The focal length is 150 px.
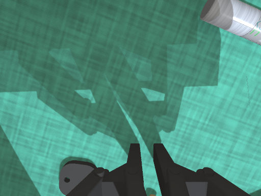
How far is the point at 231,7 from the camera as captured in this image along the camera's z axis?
0.076 metres

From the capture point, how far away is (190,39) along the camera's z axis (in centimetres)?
9.2

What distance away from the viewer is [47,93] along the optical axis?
9.5 cm

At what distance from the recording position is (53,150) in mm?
101

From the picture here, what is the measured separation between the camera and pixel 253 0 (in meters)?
0.089

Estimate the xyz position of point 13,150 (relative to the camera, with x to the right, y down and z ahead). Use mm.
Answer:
(-78, 35, 100)

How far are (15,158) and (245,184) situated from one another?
0.527 ft

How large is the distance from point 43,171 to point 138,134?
0.070 meters

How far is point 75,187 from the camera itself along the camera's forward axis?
0.198ft

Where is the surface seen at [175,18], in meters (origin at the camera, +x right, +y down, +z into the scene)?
(0.026, -0.047, 0.089)

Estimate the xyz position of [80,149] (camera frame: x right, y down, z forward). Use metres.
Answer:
(-0.033, 0.035, 0.101)

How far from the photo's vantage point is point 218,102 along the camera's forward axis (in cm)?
9.8

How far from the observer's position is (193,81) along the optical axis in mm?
96

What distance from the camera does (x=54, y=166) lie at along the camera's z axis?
10.2 cm
